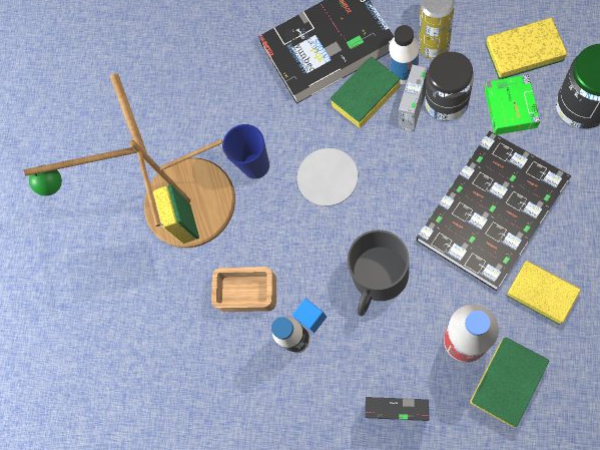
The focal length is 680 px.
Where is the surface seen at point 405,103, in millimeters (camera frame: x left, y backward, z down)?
(-168, -1079, -193)

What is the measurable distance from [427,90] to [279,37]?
288 millimetres

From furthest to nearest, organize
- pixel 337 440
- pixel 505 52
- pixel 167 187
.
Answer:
pixel 505 52
pixel 337 440
pixel 167 187

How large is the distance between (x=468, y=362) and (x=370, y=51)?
54.1 cm

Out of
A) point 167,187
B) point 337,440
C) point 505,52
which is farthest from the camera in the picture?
point 505,52

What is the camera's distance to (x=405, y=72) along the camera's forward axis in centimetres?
113.3

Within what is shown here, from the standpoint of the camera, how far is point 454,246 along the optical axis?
1052mm

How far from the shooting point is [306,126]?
1176 millimetres

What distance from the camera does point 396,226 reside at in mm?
1102

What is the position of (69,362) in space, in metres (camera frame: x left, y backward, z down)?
(0.381, -1.120, 0.227)

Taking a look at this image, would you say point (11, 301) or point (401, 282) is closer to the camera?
point (401, 282)

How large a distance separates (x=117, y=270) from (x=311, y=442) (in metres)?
0.433

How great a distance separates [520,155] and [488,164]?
0.052 metres

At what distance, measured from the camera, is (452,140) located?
3.702 ft

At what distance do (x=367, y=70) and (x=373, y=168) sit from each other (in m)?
0.170

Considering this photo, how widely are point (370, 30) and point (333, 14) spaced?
0.075m

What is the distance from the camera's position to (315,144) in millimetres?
1164

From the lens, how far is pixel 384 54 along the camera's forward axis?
119.2cm

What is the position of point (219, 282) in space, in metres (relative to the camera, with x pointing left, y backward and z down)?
(0.130, -1.097, 0.093)

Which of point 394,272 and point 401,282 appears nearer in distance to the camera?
point 401,282

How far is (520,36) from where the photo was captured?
1.136 m

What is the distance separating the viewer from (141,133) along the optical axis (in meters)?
1.221

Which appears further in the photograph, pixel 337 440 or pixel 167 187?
pixel 337 440
